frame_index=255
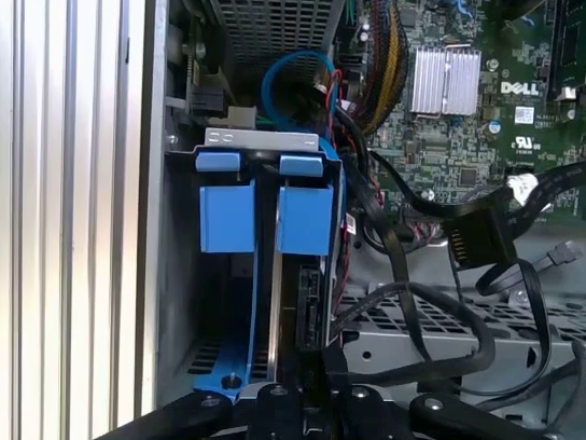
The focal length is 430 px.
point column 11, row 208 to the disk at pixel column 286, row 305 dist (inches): 10.4
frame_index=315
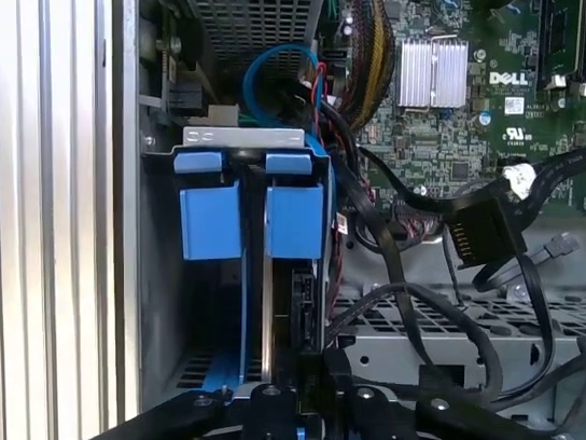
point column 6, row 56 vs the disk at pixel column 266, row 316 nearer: disk at pixel column 266, row 316
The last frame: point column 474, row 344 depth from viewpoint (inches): 8.7
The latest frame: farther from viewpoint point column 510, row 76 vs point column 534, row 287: point column 510, row 76
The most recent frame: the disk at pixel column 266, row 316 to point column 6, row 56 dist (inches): 11.3
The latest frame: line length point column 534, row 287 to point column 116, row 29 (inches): 9.1
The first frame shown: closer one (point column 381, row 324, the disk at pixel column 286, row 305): disk at pixel column 286, row 305
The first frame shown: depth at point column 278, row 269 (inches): 6.8
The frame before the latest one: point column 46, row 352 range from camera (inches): 12.8
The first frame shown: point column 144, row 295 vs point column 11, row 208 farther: point column 11, row 208
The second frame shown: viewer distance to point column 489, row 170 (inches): 11.7
